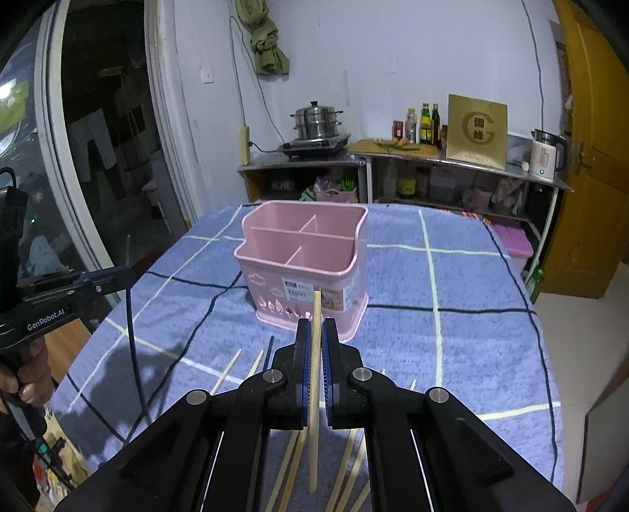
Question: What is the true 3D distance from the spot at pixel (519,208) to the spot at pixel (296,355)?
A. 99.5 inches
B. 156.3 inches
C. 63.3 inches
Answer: C

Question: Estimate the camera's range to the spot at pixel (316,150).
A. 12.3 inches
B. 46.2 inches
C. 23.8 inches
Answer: B

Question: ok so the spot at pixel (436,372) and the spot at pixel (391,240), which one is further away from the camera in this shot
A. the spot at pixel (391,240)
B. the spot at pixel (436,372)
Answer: A

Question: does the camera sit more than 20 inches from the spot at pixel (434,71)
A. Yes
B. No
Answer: A

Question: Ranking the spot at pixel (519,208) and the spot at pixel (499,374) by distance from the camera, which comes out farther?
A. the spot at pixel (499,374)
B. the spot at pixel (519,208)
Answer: B

